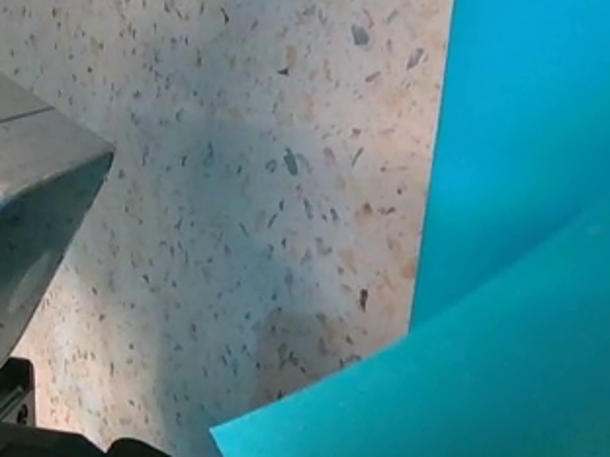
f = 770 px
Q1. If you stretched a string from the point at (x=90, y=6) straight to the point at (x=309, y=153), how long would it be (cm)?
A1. 9.3 centimeters

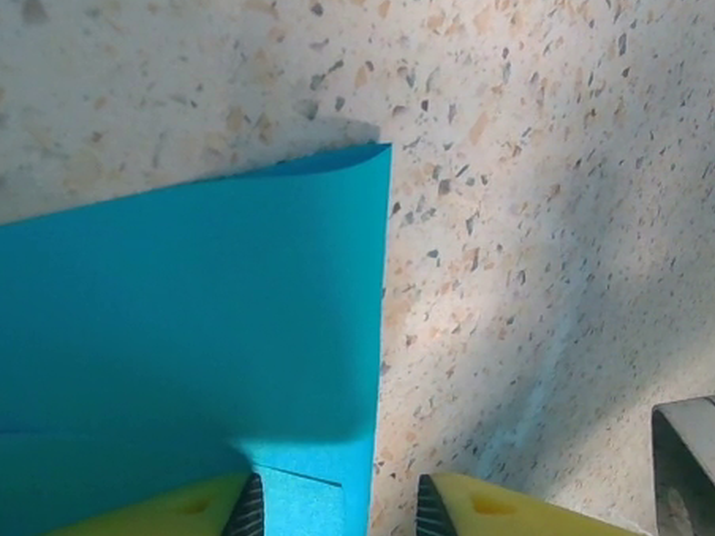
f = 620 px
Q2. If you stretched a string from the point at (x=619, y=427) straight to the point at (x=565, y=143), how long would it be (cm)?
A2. 16.4 centimeters

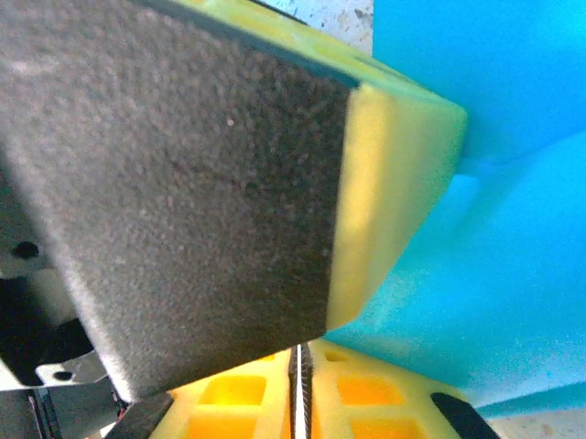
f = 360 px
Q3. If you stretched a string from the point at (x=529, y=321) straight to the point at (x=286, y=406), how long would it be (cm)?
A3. 4.6 centimeters

